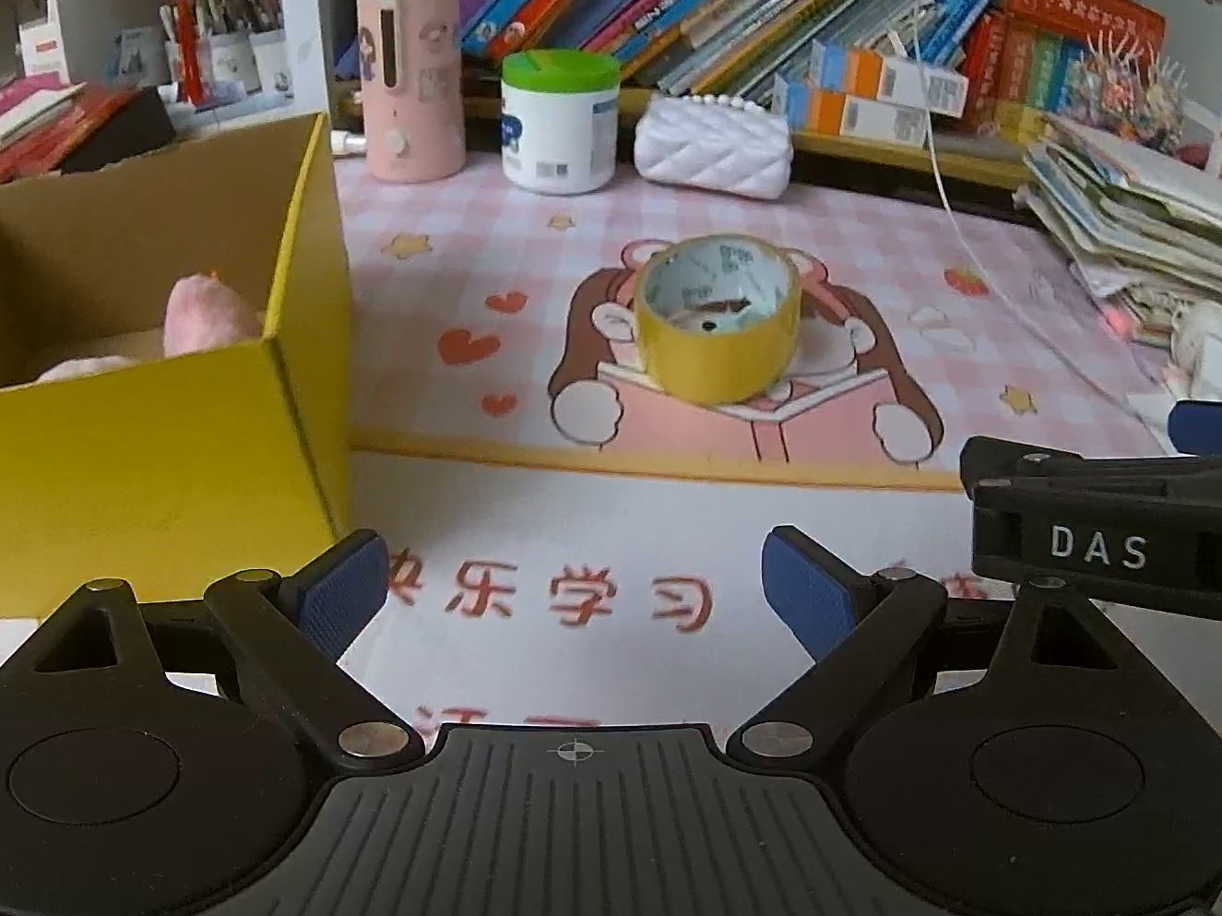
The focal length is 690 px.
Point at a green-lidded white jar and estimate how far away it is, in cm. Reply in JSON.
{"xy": [560, 122], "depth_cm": 49.0}
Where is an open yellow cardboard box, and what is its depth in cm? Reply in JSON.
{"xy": [97, 437], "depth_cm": 16.9}
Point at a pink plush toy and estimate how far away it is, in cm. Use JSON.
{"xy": [203, 315], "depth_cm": 29.1}
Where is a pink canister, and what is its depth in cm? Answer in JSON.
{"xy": [410, 80], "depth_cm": 49.3}
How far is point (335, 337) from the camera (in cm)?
29.4
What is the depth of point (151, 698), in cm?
5.9
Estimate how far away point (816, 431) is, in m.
0.33
